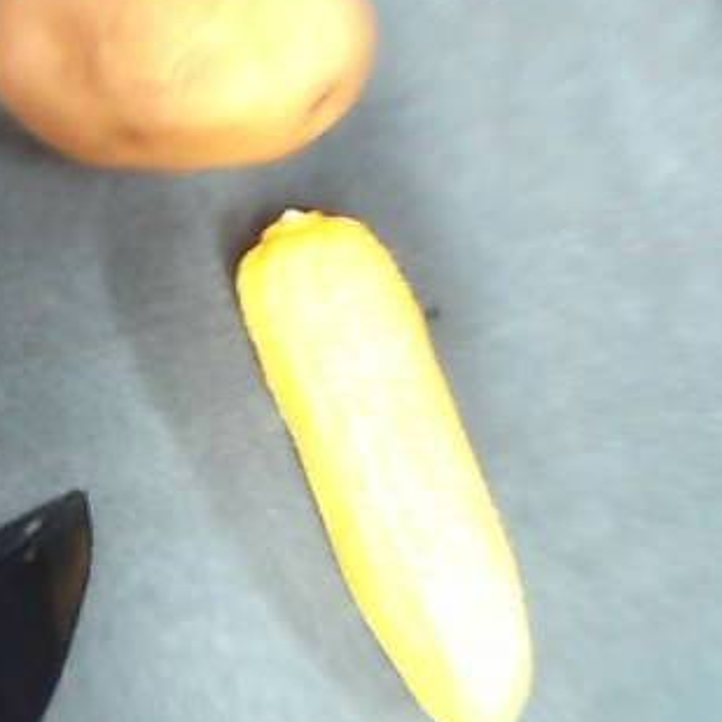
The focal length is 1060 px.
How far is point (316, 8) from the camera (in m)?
0.262
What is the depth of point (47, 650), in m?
0.118
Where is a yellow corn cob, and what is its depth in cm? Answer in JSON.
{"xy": [337, 332], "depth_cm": 25.3}
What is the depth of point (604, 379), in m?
0.316
